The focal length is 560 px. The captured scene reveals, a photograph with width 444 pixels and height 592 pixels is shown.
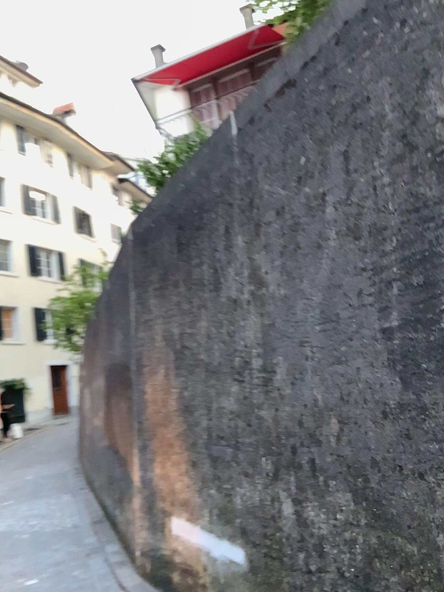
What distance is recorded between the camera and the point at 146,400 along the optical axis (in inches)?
160

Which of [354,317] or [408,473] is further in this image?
[354,317]

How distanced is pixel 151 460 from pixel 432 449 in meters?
2.49

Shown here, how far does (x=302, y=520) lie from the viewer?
2.41 meters

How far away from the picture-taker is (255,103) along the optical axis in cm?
297

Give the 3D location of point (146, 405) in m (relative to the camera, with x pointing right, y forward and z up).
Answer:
(-0.55, 4.06, -0.80)

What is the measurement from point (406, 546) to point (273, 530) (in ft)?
2.68

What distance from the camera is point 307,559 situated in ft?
7.75

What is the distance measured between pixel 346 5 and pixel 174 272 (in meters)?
1.92

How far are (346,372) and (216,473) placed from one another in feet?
4.01

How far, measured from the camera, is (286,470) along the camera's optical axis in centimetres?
254

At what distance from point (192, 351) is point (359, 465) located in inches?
59.3

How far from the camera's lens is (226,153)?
3.23m

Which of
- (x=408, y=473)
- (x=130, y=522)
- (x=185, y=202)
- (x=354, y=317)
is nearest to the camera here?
(x=408, y=473)

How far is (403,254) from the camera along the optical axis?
2026mm

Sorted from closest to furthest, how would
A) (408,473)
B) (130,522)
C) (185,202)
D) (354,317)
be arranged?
(408,473)
(354,317)
(185,202)
(130,522)

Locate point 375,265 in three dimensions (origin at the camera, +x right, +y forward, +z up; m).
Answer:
(0.59, 2.15, 0.12)

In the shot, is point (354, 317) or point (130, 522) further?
point (130, 522)

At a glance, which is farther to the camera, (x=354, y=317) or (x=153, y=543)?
(x=153, y=543)

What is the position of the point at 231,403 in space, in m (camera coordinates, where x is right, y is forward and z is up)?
(0.05, 3.01, -0.58)

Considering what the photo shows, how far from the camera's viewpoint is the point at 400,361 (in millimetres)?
2015

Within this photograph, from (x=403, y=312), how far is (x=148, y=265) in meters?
2.56

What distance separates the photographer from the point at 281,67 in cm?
273
